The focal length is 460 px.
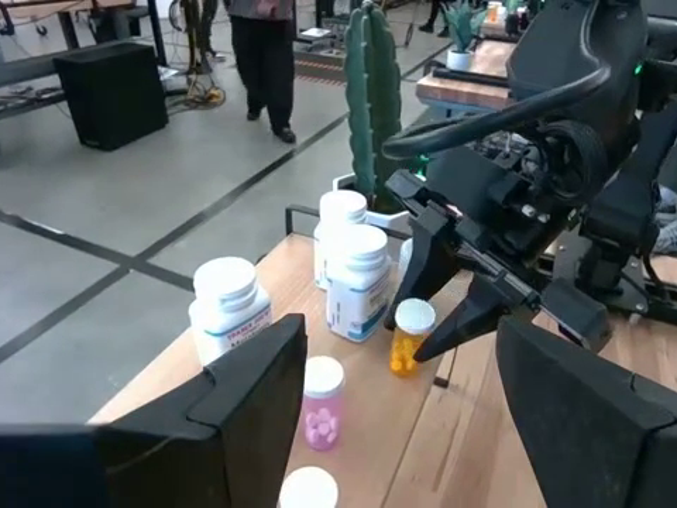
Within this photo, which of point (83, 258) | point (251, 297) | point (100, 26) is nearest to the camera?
point (251, 297)

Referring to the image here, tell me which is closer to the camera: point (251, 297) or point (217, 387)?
point (217, 387)

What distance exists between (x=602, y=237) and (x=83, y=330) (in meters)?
1.783

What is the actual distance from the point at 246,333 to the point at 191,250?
1988 mm

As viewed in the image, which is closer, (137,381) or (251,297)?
(251,297)

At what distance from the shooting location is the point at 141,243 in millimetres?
2244

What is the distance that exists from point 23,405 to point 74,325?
36.6 cm

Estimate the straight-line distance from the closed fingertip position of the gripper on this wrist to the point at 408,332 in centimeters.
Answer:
20.1

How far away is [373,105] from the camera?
20.62 inches

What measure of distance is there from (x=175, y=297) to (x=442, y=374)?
1607 millimetres

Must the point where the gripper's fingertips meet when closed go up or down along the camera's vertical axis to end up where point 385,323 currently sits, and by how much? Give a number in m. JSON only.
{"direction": "down", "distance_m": 0.038}

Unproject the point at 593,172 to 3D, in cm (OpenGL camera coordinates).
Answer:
(13.8, 4.4, -23.8)

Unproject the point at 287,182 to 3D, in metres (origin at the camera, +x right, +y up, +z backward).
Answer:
(-0.305, 0.428, -2.784)

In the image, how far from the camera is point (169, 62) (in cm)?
427.0

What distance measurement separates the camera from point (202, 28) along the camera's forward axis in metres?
4.100

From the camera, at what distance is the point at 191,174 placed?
287.5cm

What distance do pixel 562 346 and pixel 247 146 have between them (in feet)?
10.896

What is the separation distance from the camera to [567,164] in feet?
0.798

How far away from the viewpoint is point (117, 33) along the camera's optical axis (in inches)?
136.83

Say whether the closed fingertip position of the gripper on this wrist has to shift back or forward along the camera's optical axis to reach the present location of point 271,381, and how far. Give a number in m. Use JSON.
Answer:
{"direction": "back", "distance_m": 0.031}

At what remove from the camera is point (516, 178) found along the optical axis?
0.866 feet

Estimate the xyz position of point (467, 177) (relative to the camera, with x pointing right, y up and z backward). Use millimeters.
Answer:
(81, 48, -283)

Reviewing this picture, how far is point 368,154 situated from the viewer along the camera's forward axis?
0.560 meters

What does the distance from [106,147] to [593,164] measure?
10.950 feet

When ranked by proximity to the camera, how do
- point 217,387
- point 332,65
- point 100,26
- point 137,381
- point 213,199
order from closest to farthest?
point 217,387 → point 137,381 → point 213,199 → point 100,26 → point 332,65

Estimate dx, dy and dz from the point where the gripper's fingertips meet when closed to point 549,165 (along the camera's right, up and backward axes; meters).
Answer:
(0.100, 0.069, -0.140)

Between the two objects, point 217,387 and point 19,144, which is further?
point 19,144
